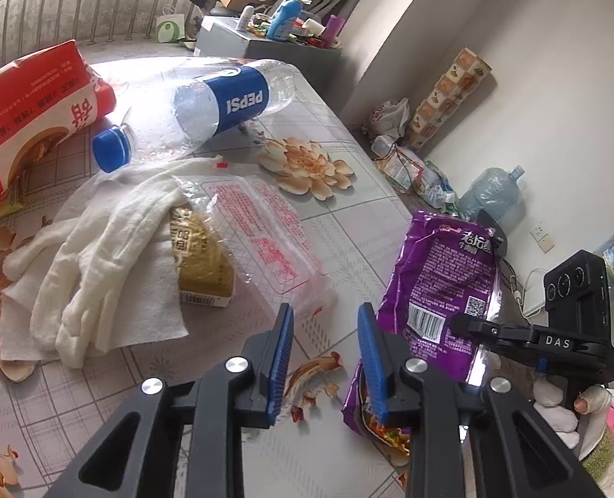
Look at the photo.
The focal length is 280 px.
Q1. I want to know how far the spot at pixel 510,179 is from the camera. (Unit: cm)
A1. 113.5 cm

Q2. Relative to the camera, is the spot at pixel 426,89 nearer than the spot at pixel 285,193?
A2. no

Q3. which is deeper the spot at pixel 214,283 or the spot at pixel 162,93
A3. the spot at pixel 162,93

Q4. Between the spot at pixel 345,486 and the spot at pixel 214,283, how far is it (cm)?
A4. 14.2 cm

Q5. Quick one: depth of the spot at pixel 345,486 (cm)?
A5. 12.0 cm

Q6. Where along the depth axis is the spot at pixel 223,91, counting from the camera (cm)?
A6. 20.3 cm

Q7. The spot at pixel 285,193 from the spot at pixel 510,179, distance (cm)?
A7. 141.9 cm

